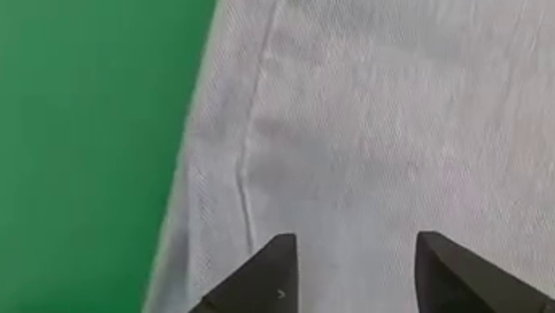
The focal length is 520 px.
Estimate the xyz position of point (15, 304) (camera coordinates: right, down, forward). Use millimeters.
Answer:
(-96, 54, 193)

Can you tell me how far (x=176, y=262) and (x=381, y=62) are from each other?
0.334 feet

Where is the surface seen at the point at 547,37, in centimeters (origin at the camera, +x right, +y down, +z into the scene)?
(9.7, -4.3, 18.5)

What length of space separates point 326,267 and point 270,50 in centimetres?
7.8

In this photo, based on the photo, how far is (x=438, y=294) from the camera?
9.0cm

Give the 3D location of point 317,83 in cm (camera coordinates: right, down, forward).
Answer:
(1.4, -2.6, 18.5)

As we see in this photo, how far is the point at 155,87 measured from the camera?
0.636 ft

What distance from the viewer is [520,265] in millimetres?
182

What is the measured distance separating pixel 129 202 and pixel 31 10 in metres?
0.076

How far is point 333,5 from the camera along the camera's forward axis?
0.185m

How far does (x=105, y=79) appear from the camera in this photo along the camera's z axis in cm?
19.3

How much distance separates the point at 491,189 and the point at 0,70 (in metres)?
0.180

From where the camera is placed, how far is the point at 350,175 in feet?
0.604

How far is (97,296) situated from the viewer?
0.195 metres

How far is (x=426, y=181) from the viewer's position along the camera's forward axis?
0.603 ft

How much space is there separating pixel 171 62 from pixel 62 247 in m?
0.079

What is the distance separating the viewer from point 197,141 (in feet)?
0.604

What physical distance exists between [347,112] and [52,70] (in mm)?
107
